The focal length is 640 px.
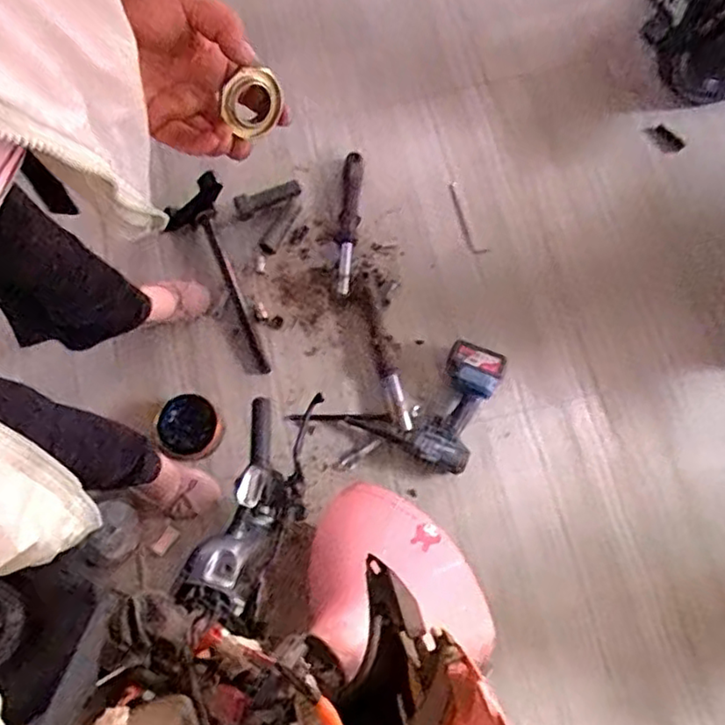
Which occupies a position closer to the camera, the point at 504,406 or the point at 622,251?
the point at 504,406

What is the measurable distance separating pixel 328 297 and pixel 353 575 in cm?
59.5

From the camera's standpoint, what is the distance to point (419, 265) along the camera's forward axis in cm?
136.1

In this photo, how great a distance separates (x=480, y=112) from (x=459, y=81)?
0.334 ft

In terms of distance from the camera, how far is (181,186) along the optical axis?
4.366 ft

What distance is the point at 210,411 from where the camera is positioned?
1.259 meters

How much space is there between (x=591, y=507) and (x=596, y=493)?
30 mm

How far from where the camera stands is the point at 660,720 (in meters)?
1.105

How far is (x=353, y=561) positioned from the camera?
3.164 feet

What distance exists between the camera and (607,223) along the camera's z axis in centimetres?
141.2

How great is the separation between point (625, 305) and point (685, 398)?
0.221 m

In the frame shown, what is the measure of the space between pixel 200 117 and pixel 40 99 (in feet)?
0.513

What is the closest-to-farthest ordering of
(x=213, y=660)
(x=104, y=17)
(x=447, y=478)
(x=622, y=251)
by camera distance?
(x=104, y=17) → (x=213, y=660) → (x=447, y=478) → (x=622, y=251)

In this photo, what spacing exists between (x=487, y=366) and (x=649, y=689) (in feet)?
2.083

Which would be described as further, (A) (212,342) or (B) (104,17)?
(A) (212,342)

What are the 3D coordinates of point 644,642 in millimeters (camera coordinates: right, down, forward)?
(510, 505, 1151)

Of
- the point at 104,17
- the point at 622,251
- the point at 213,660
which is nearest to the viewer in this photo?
the point at 104,17

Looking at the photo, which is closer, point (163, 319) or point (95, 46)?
point (95, 46)

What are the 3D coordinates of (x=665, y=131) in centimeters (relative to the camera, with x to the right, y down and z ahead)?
(69.7, -53.1, 146.5)

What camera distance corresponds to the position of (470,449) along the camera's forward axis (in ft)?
4.090

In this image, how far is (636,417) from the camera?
1.274 m

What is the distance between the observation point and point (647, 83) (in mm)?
1524

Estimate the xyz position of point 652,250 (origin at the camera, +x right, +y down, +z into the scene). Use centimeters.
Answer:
(62.8, -24.2, 138.1)
